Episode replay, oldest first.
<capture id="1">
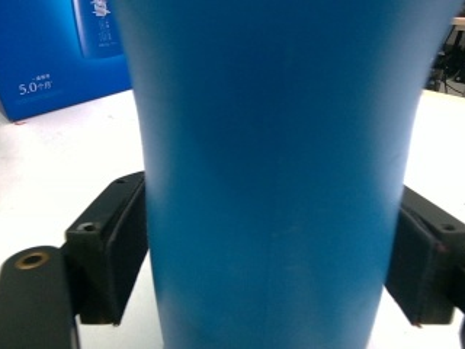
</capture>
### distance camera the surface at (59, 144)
28.2cm

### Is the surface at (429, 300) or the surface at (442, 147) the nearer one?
The surface at (429, 300)

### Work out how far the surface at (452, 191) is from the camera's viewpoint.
21.9cm

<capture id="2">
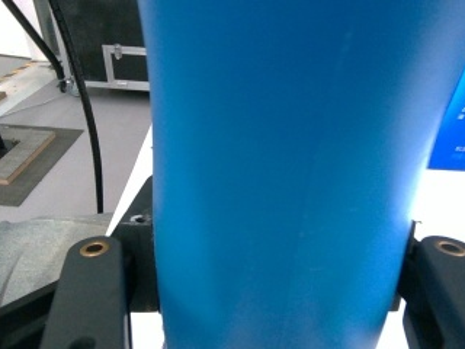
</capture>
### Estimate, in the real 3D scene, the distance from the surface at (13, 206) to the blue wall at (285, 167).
143.7cm

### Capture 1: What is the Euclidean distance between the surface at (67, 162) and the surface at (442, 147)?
31.3cm

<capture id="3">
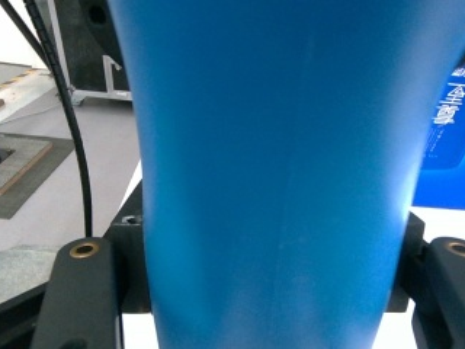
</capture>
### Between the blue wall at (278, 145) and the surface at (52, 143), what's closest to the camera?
The blue wall at (278, 145)

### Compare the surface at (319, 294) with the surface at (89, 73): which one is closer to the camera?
The surface at (319, 294)

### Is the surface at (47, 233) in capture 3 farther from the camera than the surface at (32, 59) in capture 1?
Yes

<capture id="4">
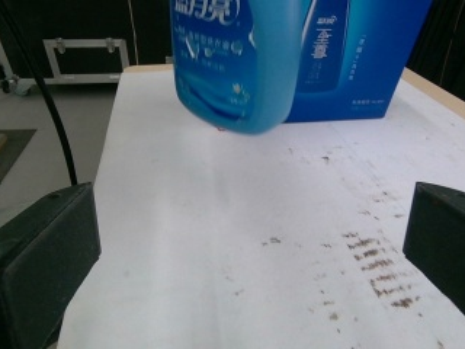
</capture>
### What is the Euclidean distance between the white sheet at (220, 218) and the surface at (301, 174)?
11.2cm

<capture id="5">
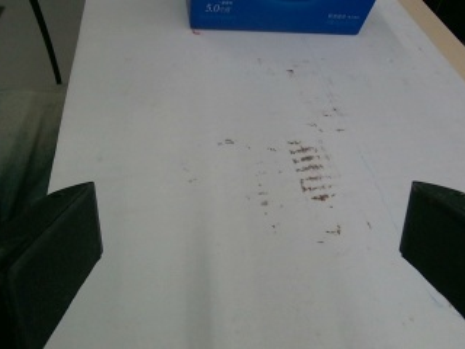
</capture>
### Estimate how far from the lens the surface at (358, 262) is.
26.3cm

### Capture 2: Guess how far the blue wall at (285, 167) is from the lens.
4.8cm

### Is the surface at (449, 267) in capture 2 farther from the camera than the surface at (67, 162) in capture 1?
No

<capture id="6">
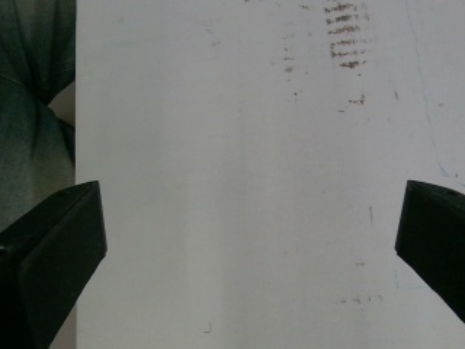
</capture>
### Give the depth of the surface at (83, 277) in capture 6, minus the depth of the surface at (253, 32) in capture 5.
-35.0cm

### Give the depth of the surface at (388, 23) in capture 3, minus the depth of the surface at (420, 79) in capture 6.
-24.0cm

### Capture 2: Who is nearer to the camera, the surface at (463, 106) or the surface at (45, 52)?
The surface at (463, 106)

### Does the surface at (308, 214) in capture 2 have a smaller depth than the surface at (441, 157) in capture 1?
Yes

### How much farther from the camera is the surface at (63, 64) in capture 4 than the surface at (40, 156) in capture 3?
29.5cm

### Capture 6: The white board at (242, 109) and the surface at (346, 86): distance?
9.3cm

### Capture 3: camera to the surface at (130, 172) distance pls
145.4cm

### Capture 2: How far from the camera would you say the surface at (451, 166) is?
34.0cm

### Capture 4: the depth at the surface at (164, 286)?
23.3cm

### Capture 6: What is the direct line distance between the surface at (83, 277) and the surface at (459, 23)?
36.0cm

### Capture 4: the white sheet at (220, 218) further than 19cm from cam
Yes

